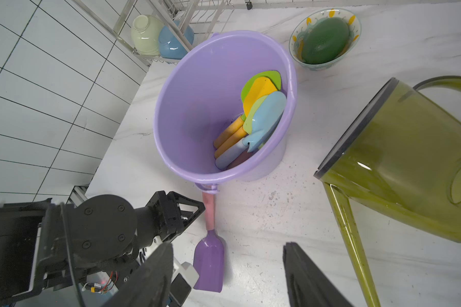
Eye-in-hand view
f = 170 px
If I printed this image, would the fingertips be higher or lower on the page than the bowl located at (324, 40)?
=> lower
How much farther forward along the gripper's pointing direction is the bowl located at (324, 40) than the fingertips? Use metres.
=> approximately 0.308 metres
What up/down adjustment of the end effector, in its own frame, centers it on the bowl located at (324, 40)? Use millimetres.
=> 121 millimetres up
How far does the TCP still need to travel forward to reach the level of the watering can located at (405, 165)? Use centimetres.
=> approximately 11.4 centimetres
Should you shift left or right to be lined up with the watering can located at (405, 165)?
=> right
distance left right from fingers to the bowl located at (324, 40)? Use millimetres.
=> 174 millimetres to the right
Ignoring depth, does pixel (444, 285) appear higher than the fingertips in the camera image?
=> no
